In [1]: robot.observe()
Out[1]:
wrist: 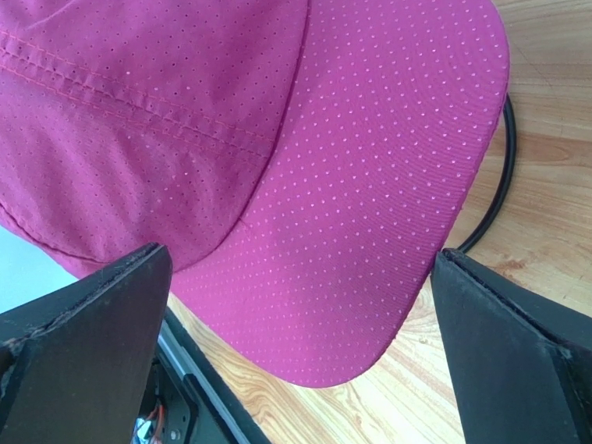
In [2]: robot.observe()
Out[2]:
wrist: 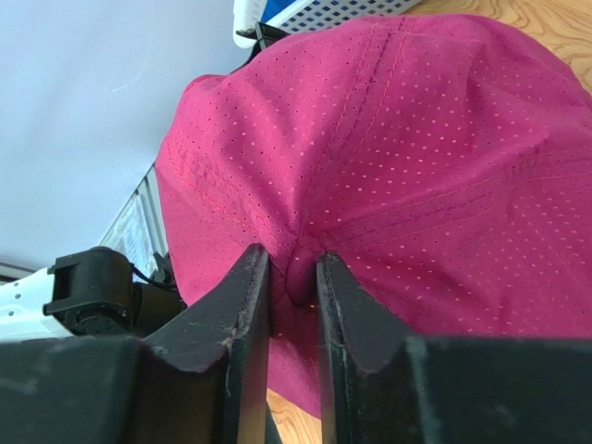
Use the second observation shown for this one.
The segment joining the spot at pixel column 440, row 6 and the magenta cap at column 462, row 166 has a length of 360 mm.
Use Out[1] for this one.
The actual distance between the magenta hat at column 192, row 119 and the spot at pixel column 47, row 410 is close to 108 mm.
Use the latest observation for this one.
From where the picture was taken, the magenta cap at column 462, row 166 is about 156 mm away.
